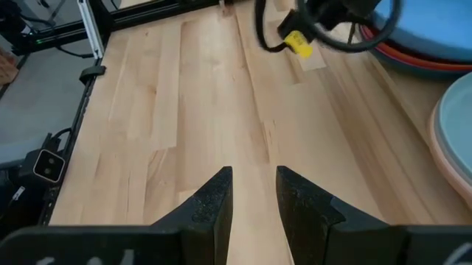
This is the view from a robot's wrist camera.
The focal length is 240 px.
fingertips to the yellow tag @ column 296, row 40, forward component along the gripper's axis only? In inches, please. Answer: 7.8 inches more.
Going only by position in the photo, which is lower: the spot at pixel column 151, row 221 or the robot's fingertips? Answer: In the photo, the spot at pixel column 151, row 221 appears lower than the robot's fingertips.
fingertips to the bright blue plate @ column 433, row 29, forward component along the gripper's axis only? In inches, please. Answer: 9.6 inches more.
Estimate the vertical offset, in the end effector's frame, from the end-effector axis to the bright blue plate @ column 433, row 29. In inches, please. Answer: Move 3.0 inches up.
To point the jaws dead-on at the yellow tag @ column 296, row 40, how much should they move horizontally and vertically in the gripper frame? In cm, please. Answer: Move the gripper 5.9 centimetres to the right and 6.1 centimetres up.
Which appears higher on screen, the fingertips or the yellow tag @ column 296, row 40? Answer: In the camera image, the yellow tag @ column 296, row 40 appears higher than the fingertips.
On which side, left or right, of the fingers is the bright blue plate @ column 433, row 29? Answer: From what I can see, right.
